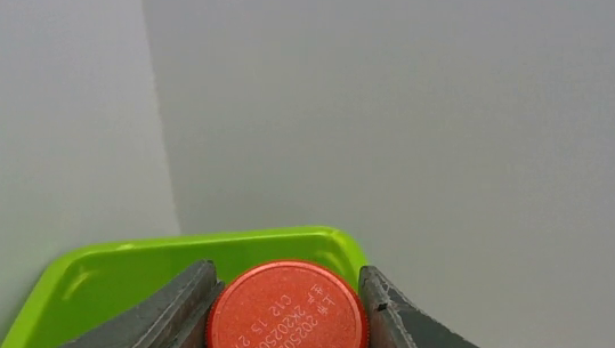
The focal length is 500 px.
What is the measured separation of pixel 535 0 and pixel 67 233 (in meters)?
0.512

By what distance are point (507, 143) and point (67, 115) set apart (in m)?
0.454

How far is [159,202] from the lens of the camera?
652mm

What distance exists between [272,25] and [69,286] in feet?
1.123

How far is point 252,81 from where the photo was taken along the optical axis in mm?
591

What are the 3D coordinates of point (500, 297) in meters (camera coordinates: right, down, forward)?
(0.245, 0.157, 0.616)

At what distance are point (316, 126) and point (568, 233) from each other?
0.316 m

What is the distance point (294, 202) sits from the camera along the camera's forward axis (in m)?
0.643

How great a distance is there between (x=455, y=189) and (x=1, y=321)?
0.482m

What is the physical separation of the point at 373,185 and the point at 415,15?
19.7 centimetres

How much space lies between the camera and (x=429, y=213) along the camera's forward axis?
59.9 cm

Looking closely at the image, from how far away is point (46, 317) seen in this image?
402mm

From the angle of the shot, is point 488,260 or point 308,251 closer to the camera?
point 308,251

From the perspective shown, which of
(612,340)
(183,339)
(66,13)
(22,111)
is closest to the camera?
(183,339)

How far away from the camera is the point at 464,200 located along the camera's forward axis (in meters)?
0.580

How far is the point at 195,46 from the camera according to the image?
1.939 ft

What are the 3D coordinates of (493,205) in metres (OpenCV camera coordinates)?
(0.216, 0.038, 0.572)

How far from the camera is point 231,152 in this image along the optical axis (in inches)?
25.11

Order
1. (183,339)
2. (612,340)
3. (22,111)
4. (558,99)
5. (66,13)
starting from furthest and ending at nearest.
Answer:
(612,340) > (558,99) > (66,13) > (22,111) > (183,339)

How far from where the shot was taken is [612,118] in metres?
0.503

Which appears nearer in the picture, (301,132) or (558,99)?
(558,99)

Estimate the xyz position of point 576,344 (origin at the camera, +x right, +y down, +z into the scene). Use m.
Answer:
(0.344, 0.217, 0.611)

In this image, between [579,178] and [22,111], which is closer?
[22,111]
